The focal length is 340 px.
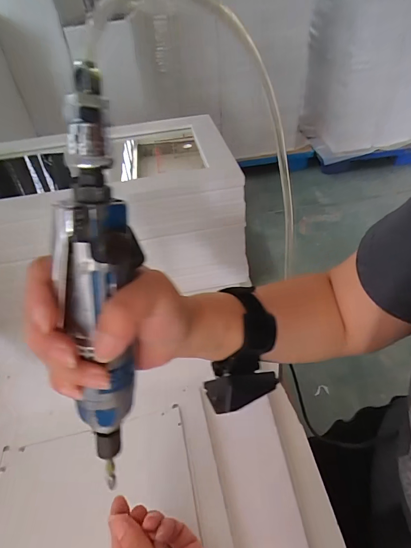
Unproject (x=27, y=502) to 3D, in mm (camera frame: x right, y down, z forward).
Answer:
(-182, 233, 344)

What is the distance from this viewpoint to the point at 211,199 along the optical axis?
1.511 feet

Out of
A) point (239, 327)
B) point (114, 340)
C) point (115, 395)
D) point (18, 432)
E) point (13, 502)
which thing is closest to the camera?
point (114, 340)

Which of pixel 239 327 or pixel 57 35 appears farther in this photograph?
pixel 57 35

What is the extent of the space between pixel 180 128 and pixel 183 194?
23.2 cm

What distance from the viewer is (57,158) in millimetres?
570

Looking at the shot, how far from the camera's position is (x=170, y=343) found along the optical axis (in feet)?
0.779

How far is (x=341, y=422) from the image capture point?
499 mm

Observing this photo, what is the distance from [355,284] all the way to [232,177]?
21.0 centimetres

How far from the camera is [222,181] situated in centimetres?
44.6

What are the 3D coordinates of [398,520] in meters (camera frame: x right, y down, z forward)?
(0.187, 0.239, 0.328)

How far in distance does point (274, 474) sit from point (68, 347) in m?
0.296

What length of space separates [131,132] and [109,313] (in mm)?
532

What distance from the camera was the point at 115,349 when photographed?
0.185m

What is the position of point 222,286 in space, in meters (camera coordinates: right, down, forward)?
(0.028, 0.020, 0.566)

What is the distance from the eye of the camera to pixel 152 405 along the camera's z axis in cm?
39.9

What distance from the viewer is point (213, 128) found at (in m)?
0.631

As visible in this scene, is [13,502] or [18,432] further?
[18,432]

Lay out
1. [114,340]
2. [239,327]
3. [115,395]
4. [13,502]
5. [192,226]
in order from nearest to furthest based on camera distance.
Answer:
[114,340] → [115,395] → [239,327] → [13,502] → [192,226]

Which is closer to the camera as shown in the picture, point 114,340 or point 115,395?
point 114,340

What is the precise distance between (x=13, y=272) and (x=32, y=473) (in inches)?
10.33

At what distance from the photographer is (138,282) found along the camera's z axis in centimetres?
19.4

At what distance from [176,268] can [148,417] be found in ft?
0.723
